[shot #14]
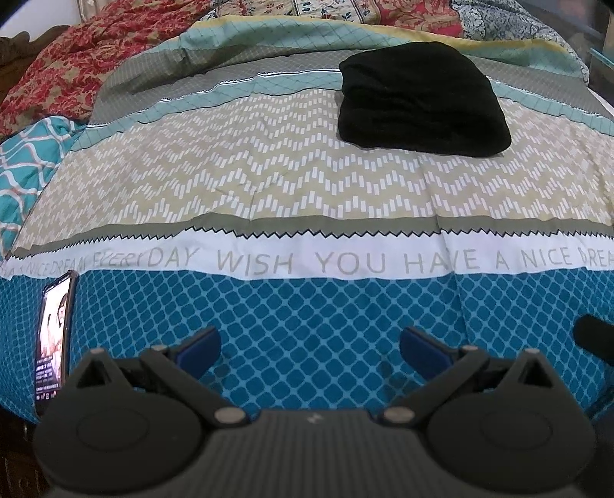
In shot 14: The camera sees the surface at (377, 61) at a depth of 30.7 centimeters.
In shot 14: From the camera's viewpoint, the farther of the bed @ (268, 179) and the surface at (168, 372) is the bed @ (268, 179).
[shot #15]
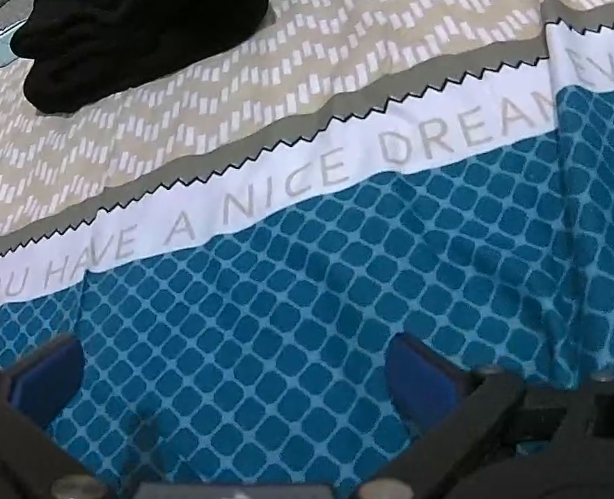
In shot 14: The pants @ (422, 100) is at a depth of 26.3 centimeters.
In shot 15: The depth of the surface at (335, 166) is 21.8 centimeters.
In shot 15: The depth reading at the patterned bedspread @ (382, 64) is 24.4 centimeters.
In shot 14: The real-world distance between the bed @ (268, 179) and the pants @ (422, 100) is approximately 19.2 centimeters.
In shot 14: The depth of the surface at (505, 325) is 16.8 centimeters.
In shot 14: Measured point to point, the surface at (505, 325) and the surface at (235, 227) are 23.1 centimeters apart.
